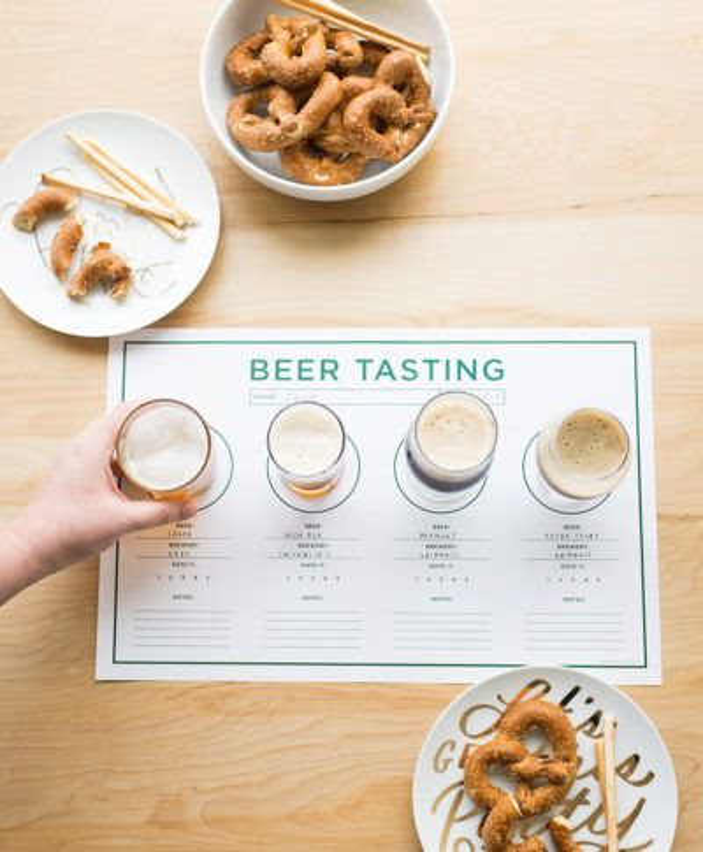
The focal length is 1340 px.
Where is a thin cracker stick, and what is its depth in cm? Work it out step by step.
Location: (111, 197)
Edge pixels: (43, 176), (176, 216)
Size in the image = sqrt((176 - 43)^2 + (216 - 176)^2) = 139 px
Real size: about 10.9 cm
Depth = focal length * real size / size in the image = 1340 * 10.9 / 139 = 105.1 cm
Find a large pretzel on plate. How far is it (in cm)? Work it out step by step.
Location: (538, 765)
Edge pixels: (535, 700), (547, 808)
Size in the image = sqrt((547 - 535)^2 + (808 - 700)^2) = 109 px
Real size: about 7.9 cm
Depth = focal length * real size / size in the image = 1340 * 7.9 / 109 = 97.1 cm
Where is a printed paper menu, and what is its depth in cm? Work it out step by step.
Location: (382, 524)
Edge pixels: (102, 561), (651, 503)
Size in the image = sqrt((651 - 102)^2 + (561 - 503)^2) = 552 px
Real size: about 42.2 cm
Depth = focal length * real size / size in the image = 1340 * 42.2 / 552 = 102.4 cm
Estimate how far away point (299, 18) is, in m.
1.040
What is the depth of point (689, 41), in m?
1.065
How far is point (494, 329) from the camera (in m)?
1.043
